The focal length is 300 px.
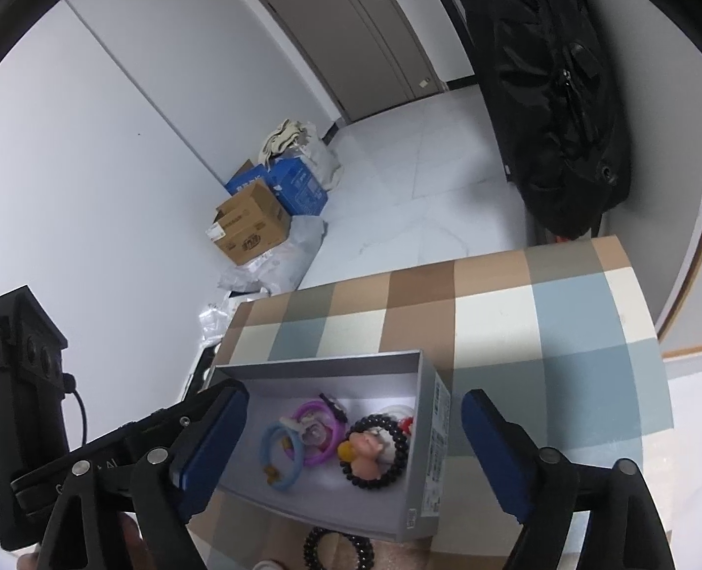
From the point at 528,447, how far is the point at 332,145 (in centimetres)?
230.1

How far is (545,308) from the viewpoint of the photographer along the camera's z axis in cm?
18.5

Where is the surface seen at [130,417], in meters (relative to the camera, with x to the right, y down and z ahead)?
(-0.747, 0.428, 0.753)

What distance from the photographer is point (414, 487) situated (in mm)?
111

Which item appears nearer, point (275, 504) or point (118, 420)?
point (275, 504)

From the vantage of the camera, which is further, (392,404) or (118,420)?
(118,420)

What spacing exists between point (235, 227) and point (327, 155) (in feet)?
2.398

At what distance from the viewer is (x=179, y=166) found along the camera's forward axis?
105.9 cm

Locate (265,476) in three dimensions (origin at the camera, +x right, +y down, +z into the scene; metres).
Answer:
(-0.072, 0.156, 0.207)

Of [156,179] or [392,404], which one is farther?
[156,179]

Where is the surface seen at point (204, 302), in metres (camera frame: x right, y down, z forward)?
(-0.578, 0.060, 1.107)

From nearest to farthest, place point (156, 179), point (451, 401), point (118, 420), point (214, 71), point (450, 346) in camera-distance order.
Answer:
1. point (451, 401)
2. point (450, 346)
3. point (118, 420)
4. point (156, 179)
5. point (214, 71)

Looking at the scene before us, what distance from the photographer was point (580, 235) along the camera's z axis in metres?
0.341

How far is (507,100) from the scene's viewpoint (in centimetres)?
27.6

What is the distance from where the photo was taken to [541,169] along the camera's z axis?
1.027ft

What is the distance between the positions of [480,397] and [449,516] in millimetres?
103

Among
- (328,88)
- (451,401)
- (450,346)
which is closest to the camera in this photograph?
(451,401)

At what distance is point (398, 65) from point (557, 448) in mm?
2440

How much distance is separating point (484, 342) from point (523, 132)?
27.1 cm

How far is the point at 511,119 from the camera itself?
0.978 feet

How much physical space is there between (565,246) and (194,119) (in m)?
1.498

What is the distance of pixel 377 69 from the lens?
1881 millimetres

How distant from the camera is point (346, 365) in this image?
0.179m
